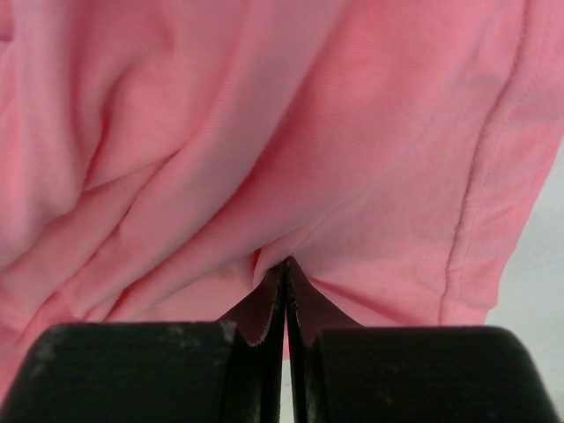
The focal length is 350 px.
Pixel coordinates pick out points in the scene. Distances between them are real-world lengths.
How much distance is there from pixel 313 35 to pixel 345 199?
0.173ft

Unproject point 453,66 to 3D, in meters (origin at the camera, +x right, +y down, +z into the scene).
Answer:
(0.049, -0.045, 0.102)

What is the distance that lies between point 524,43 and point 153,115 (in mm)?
114

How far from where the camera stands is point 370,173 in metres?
0.115

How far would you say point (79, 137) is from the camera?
0.106m

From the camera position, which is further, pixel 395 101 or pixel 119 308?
pixel 119 308

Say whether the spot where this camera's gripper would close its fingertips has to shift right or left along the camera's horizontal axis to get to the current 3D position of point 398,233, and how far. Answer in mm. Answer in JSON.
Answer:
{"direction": "right", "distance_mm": 44}

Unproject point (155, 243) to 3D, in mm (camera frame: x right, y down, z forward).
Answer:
(-47, 9, 123)

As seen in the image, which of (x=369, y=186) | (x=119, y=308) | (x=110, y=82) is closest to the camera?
(x=110, y=82)

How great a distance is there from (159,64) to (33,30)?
0.031 m

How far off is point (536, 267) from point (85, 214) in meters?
0.190

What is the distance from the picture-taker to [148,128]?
0.107m

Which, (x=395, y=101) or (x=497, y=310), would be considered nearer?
(x=395, y=101)

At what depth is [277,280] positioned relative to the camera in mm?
119

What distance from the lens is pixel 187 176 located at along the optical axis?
0.110 m

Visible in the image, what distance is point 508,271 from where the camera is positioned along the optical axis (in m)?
0.158

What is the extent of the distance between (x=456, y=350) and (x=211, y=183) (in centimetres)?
9.3

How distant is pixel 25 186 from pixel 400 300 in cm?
14.6

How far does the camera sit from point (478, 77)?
0.350 feet

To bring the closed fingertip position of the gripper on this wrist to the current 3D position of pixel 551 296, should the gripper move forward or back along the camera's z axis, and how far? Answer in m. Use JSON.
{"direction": "forward", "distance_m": 0.020}

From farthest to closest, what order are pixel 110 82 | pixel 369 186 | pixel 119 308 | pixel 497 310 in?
pixel 497 310 > pixel 119 308 > pixel 369 186 > pixel 110 82

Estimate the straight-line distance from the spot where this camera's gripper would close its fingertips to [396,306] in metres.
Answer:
0.053

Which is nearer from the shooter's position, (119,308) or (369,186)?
(369,186)

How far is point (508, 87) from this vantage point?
109 millimetres

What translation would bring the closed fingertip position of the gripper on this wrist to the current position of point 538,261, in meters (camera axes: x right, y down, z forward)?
(0.114, 0.002, 0.005)

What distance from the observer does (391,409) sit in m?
0.029

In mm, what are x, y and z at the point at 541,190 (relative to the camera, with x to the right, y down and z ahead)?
(98, -10, 133)
